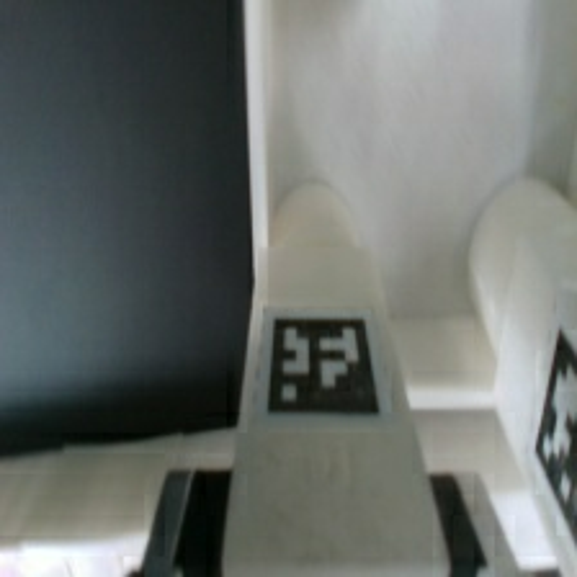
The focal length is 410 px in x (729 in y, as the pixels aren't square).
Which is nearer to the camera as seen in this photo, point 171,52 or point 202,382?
point 171,52

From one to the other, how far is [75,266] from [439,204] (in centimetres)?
13.2

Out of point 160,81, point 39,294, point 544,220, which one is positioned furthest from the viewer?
point 39,294

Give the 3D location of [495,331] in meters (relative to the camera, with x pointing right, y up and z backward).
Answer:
(0.060, -0.008, -0.120)

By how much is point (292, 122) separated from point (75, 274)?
87 millimetres

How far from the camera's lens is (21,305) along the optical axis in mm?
157

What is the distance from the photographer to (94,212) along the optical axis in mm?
147

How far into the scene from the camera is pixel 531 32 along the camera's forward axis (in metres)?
0.126

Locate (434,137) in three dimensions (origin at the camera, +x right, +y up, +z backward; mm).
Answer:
(47, 27, -135)

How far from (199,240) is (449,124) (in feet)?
0.291

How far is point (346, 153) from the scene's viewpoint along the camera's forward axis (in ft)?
0.452

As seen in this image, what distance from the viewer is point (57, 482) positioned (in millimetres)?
162

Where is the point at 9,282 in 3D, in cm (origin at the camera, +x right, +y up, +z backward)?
(-10.8, 0.0, -15.5)

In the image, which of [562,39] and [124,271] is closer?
[562,39]

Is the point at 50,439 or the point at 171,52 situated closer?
the point at 171,52

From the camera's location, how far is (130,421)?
0.168m

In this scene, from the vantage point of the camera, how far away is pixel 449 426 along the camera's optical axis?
0.132 metres

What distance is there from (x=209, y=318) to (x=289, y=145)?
49mm

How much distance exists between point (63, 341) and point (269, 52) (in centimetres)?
10.3

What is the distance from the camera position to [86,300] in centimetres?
15.5

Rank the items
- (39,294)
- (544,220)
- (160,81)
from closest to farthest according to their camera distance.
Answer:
1. (544,220)
2. (160,81)
3. (39,294)

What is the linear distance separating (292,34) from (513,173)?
3.08 inches

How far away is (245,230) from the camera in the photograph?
14.6 cm
